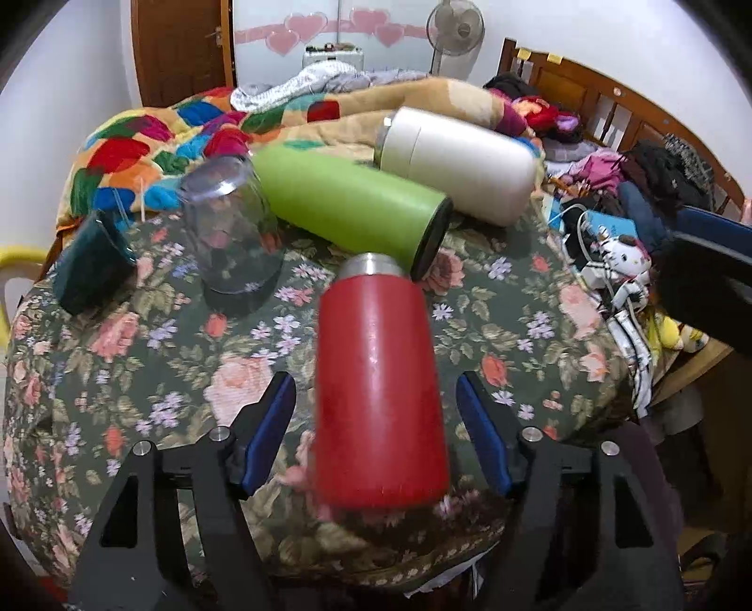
Operator: What width must the gripper clear to close on the red cup at pixel (381, 390)?
[1] 0.05 m
[2] 0.02 m
[3] 0.03 m
Robot: 1
Operator: At what distance from the camera does the red cup at pixel (381, 390) appear?
[1] 0.11 m
[2] 0.06 m
Robot: 1
Operator: For the white cup at pixel (461, 165) and the green cup at pixel (353, 207), which is farther from the camera?
[1] the green cup
[2] the white cup
Robot: 2
Operator: Roughly how far is the green cup at pixel (353, 207) from the white cup at pixel (461, 165) in the actual scene?
[1] 0.57 m
[2] 0.18 m
[3] 0.32 m
[4] 0.10 m
Robot: 4
